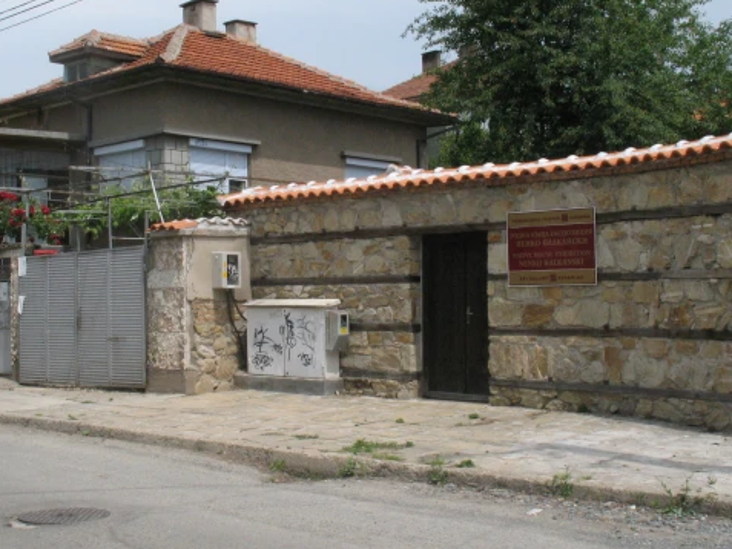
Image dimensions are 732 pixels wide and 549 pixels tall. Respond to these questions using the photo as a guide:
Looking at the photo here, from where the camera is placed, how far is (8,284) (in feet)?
60.6

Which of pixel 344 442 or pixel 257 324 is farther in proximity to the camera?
pixel 257 324

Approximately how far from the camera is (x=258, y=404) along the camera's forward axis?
13672mm

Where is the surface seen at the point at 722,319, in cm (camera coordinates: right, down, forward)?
(364, 47, 1093)

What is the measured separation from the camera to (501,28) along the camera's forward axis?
21832 mm

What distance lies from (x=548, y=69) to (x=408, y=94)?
81.6ft

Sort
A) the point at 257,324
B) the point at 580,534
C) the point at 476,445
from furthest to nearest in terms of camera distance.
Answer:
the point at 257,324 > the point at 476,445 > the point at 580,534

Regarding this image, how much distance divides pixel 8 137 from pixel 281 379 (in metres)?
11.0

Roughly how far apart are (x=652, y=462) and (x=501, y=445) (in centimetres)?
152

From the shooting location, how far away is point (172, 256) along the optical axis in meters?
14.9

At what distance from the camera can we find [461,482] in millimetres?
8869

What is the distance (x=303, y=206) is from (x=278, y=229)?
0.62 m

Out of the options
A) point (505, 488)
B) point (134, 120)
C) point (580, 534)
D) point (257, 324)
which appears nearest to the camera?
point (580, 534)

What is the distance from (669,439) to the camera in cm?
1041

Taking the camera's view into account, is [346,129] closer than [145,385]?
No

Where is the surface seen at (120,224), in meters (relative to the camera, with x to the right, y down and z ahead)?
(-4.20, -0.85, 17.52)

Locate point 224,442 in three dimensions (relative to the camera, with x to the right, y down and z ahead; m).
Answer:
(-1.47, 1.75, 10.70)

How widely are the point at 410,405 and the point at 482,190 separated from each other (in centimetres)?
284

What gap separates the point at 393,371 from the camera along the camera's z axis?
1378 centimetres

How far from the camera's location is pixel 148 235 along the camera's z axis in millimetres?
15377

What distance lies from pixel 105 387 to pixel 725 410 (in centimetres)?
918

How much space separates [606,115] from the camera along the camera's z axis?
21.2 meters
